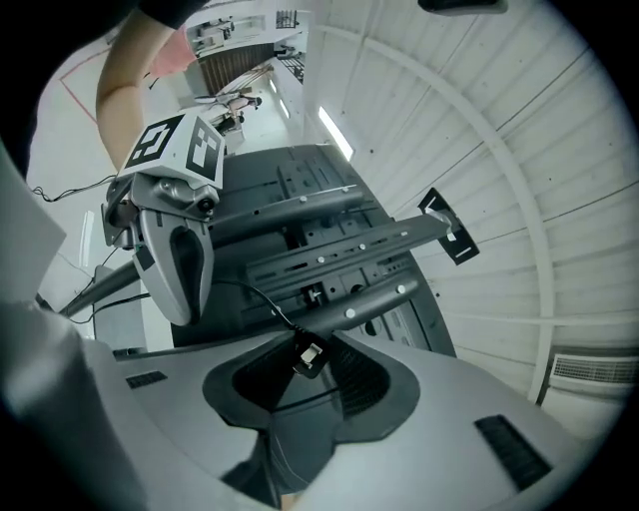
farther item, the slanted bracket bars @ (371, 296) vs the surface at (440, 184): surface at (440, 184)
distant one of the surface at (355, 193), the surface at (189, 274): surface at (355, 193)
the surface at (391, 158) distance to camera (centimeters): 170.5
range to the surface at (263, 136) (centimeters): 425.5
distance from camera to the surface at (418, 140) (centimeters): 123.5
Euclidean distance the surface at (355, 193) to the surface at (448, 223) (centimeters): 29.3
